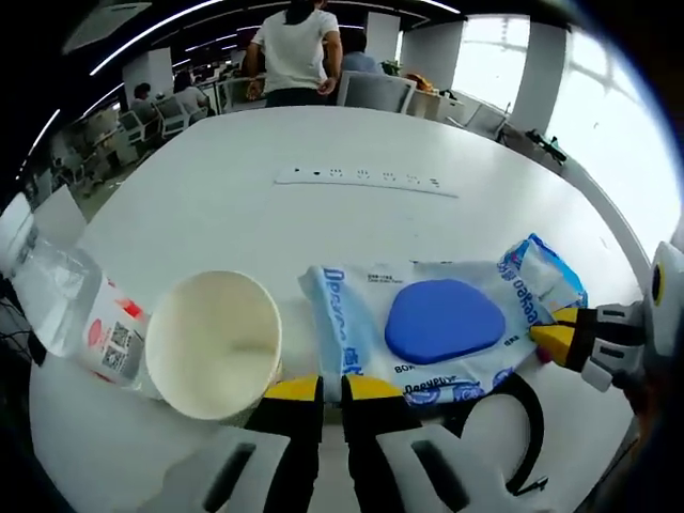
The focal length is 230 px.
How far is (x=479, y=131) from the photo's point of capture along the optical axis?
184.4 cm

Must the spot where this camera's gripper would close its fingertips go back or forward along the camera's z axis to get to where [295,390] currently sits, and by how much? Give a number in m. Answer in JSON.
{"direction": "back", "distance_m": 0.036}

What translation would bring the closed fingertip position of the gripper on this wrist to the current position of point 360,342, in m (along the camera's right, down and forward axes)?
(0.015, -0.008, 0.005)

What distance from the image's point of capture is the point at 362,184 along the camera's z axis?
31.7cm

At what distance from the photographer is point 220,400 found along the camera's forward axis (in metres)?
0.127

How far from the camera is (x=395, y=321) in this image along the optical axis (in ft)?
0.450

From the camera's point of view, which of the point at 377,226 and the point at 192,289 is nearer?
the point at 192,289

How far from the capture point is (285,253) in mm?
228

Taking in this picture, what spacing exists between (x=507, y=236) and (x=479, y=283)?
19.6cm

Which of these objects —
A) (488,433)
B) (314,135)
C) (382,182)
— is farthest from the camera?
(314,135)

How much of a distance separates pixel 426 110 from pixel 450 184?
115.51 inches

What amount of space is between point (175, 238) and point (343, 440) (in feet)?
0.952

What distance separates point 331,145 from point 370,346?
1.346 ft

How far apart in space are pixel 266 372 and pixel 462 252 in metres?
0.246

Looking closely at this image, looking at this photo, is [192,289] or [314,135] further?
[314,135]

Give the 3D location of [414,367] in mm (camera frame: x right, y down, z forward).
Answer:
(46, 58, 123)

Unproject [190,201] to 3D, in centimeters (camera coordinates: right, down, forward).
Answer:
(-22.9, -10.8, 28.2)

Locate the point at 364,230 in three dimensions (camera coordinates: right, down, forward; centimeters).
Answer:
(3.0, -4.7, 25.6)

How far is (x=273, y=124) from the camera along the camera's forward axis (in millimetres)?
509

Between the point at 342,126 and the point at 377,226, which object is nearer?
the point at 377,226

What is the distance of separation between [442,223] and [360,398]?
0.859 ft

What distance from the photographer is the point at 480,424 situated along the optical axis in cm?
12.4

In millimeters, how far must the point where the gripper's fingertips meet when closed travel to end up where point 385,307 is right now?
48

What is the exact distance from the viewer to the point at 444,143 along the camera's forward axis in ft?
1.674

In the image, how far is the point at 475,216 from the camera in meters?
0.299

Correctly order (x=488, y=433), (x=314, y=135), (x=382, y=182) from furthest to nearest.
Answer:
(x=314, y=135) → (x=382, y=182) → (x=488, y=433)

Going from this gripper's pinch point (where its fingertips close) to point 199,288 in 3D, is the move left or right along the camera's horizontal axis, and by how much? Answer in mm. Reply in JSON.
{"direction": "left", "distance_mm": 87}
